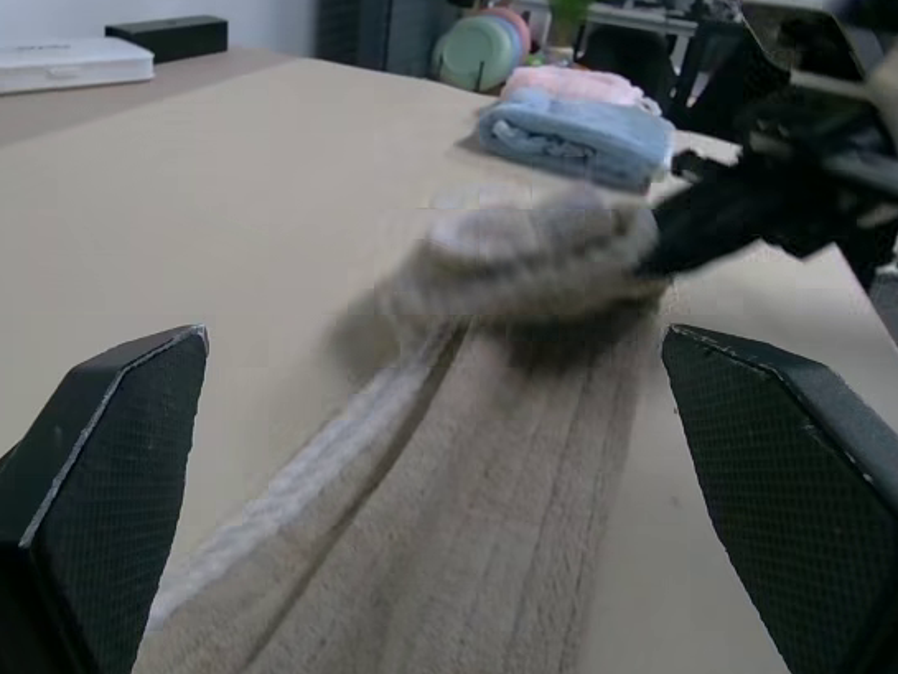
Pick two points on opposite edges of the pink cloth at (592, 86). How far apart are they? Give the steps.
True size ≈ 14.3 cm
Edges: (507, 81), (640, 89)
Size in the image = √((640 − 507)² + (89 − 81)²) = 133 px
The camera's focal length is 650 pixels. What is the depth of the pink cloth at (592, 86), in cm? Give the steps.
Depth = focal length × true size ÷ size in the image = 650 × 14.3 ÷ 133 = 69.9 cm
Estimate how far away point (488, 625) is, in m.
0.17
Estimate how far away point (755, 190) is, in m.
0.27
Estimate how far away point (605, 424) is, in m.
0.25
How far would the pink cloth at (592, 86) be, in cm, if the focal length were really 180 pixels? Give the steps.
Depth = focal length × true size ÷ size in the image = 180 × 14.3 ÷ 133 = 19.4 cm
